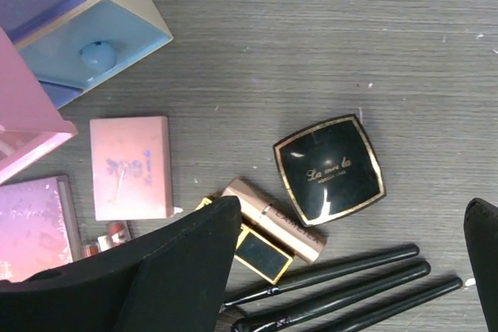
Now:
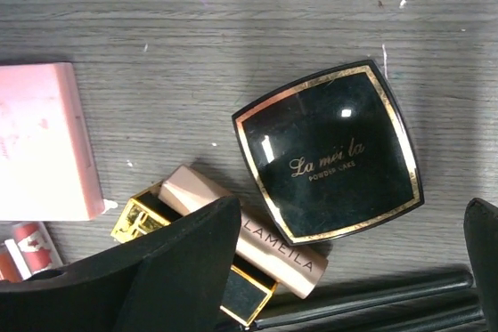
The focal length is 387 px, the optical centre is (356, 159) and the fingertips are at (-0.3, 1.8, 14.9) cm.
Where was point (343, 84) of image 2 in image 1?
[338, 126]
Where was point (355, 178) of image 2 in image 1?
[346, 181]
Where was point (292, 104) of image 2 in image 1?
[309, 138]
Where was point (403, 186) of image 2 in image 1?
[373, 185]
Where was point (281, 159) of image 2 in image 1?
[302, 170]
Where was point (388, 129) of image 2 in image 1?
[364, 152]
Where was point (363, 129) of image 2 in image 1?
[350, 152]
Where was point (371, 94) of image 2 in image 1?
[354, 132]
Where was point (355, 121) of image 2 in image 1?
[346, 147]
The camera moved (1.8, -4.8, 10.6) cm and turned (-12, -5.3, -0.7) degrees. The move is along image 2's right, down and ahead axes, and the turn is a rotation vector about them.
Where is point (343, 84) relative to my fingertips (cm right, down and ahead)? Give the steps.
In image 1: (338, 126)
Lens distortion: small
With the camera's turn undone = (338, 126) rotated by (12, 5.3, 0.7) degrees = (375, 42)
Disparity in y = 42 - 84 = -42 px
Pixels from centre = 42 - 159 = -117 px
Depth = (focal length · move down - pixels from centre · move ahead) / disparity = (387 · (-4.8) - (-117) · 10.6) / (-42) = (-1857.6 - (-1240.2)) / (-42) = -617.4 / (-42) = 14.7 cm
Right of the camera = (x - centre x) · depth / focal length = (343 - 356) · 14.7 / 387 = -0.5 cm
Down from the camera = (y - centre y) · depth / focal length = (84 - 159) · 14.7 / 387 = -2.8 cm
From the fingertips = (right, down, depth) - fingertips = (-0.5, -2.8, 14.7) - (-0.3, 1.8, 14.9) = (-0.2, -4.6, -0.2) cm
Would the fingertips close on that exact spot? no
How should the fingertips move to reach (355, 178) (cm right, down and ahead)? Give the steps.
In image 1: (346, 181)
Lens distortion: small
With the camera's turn undone = (346, 181) rotated by (12, 5.3, 0.7) degrees = (382, 99)
Disparity in y = 99 - 178 = -79 px
Pixels from centre = 99 - 159 = -60 px
Depth = (focal length · move down - pixels from centre · move ahead) / disparity = (387 · (-4.8) - (-60) · 10.6) / (-79) = (-1857.6 - (-636)) / (-79) = -1221.6 / (-79) = 15.5 cm
Right of the camera = (x - centre x) · depth / focal length = (355 - 356) · 15.5 / 387 = 0.0 cm
Down from the camera = (y - centre y) · depth / focal length = (178 - 159) · 15.5 / 387 = 0.8 cm
From the fingertips = (right, down, depth) - fingertips = (0.0, 0.8, 15.5) - (-0.3, 1.8, 14.9) = (0.3, -1.0, 0.6) cm
Would the fingertips close on that exact spot? maybe
